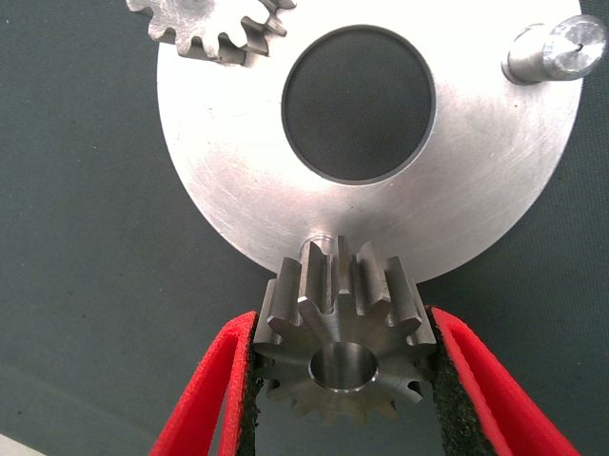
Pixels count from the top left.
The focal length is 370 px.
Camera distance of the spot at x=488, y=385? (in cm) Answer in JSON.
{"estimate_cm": 7.2}
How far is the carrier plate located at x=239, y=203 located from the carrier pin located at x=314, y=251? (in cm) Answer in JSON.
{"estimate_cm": 5.1}
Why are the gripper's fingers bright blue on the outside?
The gripper's fingers are actually red on the outside, not blue.
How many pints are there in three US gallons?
24 pints
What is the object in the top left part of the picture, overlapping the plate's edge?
A metal gear
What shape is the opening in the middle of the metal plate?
The opening in the middle of the plate is round.
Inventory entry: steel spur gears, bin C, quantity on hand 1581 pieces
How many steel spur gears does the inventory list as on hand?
The inventory lists 1581 pieces on hand.
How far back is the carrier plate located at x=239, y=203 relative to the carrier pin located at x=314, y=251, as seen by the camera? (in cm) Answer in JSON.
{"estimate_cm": 4.1}
